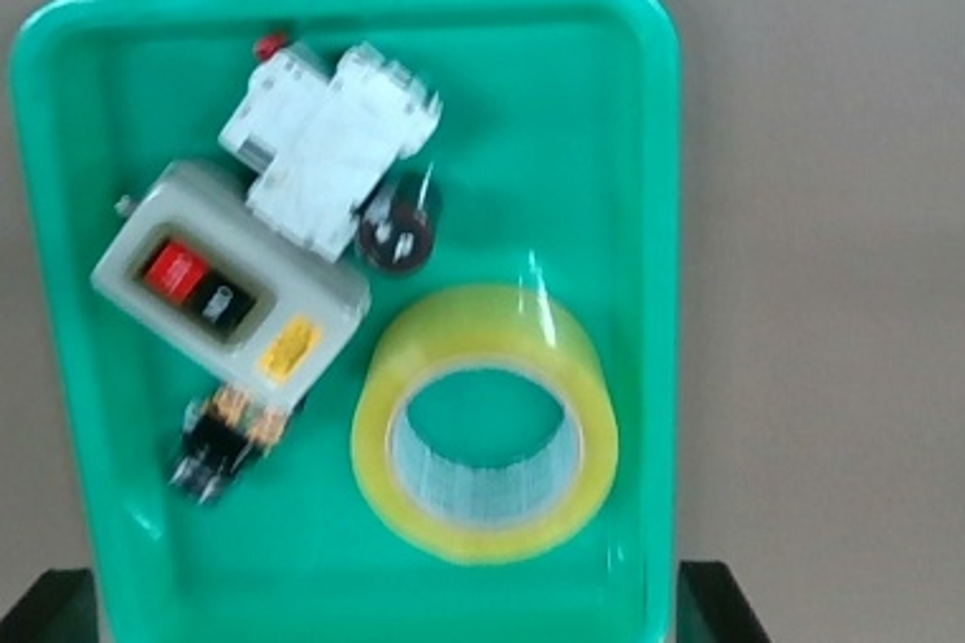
Query: If an object at the centre and the green tray @ <279, 583> were listed from left to right, would the green tray @ <279, 583> be listed after or before the centre object?
Result: Before.
Query: Turning the camera which way, right or left, would succeed in moving the green tray @ <279, 583> toward the centre of the frame?
Result: Left.
